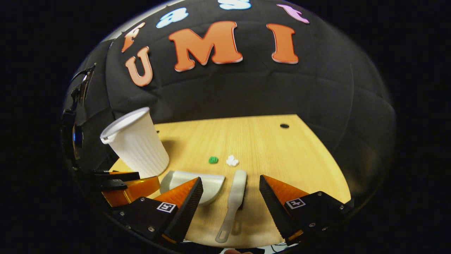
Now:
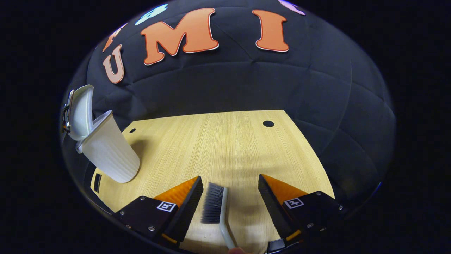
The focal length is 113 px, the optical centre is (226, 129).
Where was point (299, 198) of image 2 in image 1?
on the gripper
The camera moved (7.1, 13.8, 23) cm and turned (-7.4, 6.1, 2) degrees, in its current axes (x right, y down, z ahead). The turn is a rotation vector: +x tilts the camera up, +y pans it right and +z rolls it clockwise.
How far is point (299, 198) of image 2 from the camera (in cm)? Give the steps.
Match in image 1: it moves with the camera, so can't triangulate
Estimated depth ≈ 6.5 cm
